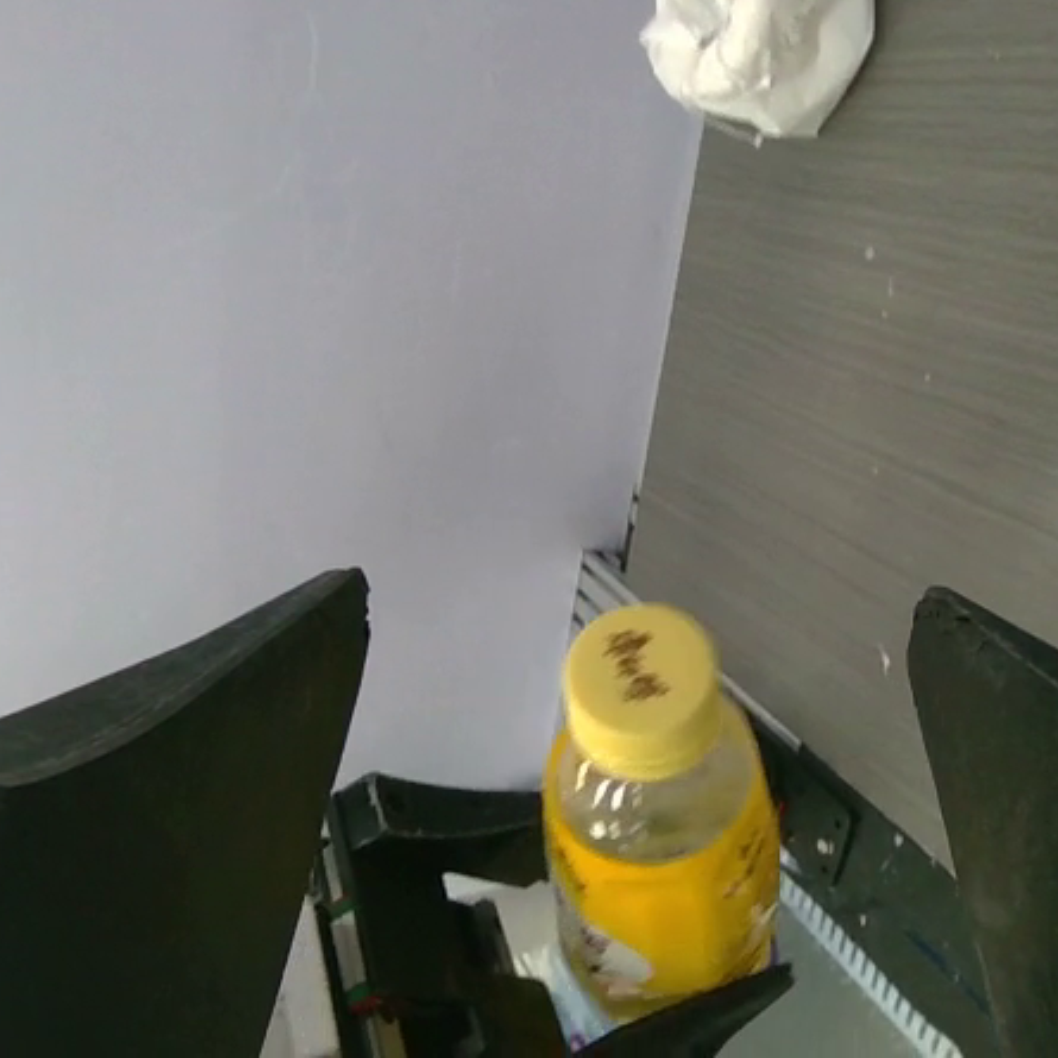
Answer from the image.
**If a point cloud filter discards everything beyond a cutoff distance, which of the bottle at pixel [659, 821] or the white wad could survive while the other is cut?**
the bottle

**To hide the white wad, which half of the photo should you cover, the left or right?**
right

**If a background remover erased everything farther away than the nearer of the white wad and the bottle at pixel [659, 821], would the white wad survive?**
no

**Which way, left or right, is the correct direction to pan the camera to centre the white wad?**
right

